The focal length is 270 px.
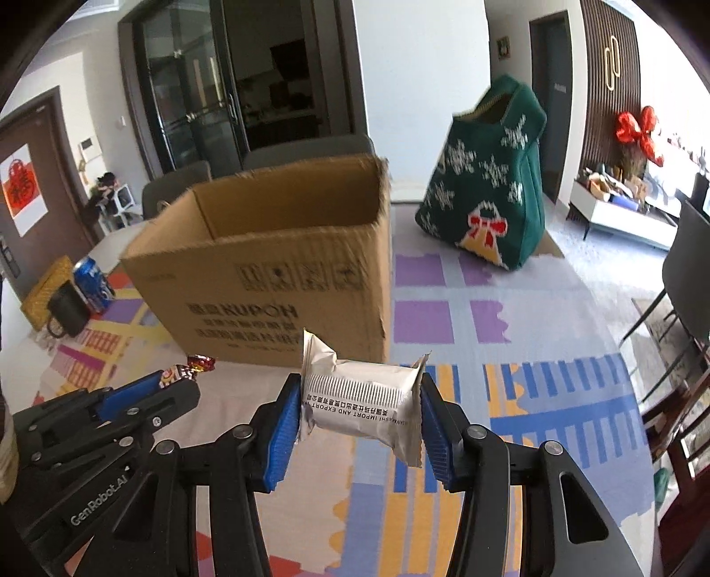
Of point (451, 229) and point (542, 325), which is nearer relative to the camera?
point (542, 325)

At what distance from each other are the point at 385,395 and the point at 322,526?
0.148 meters

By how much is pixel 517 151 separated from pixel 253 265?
0.992ft

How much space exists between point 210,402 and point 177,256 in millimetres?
154

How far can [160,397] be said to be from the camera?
10.7cm

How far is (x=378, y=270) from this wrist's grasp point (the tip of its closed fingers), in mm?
65

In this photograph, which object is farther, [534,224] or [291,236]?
[534,224]

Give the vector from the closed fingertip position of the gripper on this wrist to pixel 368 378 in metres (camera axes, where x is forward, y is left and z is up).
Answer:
(-0.029, -0.003, 0.009)

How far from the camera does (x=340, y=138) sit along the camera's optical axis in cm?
59.7

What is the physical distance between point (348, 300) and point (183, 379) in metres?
0.114

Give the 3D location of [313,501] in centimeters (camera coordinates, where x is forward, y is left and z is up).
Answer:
(16.9, 3.5, -15.0)

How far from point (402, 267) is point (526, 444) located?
25.7cm

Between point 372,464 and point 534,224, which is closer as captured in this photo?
point 372,464

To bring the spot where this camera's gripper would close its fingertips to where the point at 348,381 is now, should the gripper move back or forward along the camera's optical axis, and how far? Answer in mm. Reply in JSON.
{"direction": "back", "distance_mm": 29}

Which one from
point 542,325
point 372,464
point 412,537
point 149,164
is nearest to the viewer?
point 412,537

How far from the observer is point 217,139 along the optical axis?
1.312 m

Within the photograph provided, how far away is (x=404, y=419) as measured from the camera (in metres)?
0.095

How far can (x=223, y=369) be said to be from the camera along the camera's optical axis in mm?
263

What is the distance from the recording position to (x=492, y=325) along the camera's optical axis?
0.888 feet

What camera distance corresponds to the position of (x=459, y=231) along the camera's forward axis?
32.9cm

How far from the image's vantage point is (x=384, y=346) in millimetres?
214

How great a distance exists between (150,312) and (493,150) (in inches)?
21.16

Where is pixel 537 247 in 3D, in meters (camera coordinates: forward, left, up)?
(0.359, -0.282, 0.091)

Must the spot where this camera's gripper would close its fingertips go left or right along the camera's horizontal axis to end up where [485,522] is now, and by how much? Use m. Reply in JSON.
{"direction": "right", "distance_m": 0.026}

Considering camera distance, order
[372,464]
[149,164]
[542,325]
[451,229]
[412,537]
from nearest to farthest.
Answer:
1. [412,537]
2. [372,464]
3. [542,325]
4. [451,229]
5. [149,164]

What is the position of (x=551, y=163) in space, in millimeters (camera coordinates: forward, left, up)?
(2166, -2128, 1580)

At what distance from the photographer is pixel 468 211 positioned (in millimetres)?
300
